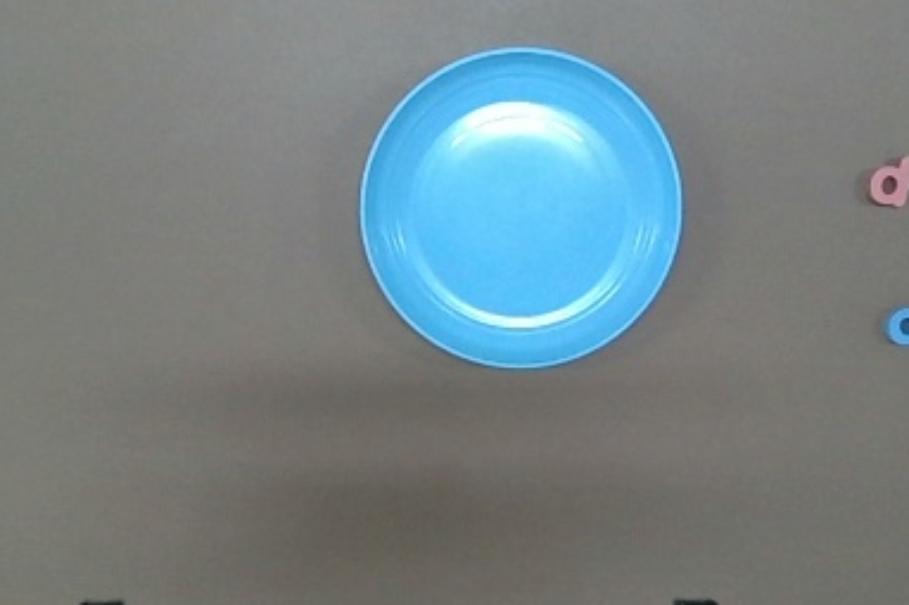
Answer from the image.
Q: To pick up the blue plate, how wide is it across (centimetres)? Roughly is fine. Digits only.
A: 20
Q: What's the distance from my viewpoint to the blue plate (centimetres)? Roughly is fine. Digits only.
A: 58
